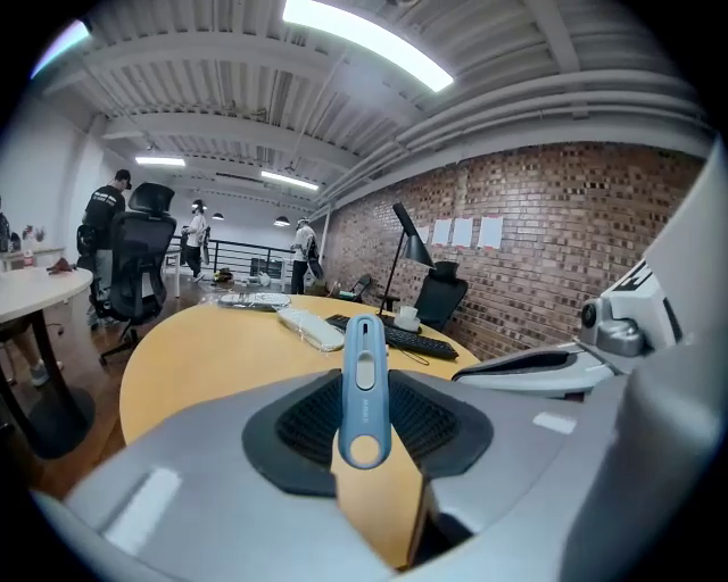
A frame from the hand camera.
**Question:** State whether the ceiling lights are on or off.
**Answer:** The ceiling lights are on.

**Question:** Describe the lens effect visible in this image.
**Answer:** Strong fisheye distortion with dark corners

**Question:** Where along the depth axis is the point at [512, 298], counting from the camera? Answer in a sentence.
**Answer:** The point at [512, 298] appears at a camera distance of 45.0 in.

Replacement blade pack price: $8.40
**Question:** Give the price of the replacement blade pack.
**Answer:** $8.40

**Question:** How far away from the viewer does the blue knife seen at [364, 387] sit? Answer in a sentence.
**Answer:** The z-distance from the camera to the blue knife seen at [364, 387] is 3.9 in.

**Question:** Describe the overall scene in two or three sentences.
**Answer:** A blue handheld tool with a slot and a round hole is held in a gripper above a round, light wood-coloured table. A keyboard, a desk lamp and some plastic-wrapped items sit on the table. Behind it is an open office with office chairs, several people, a brick wall and a white beamed ceiling.

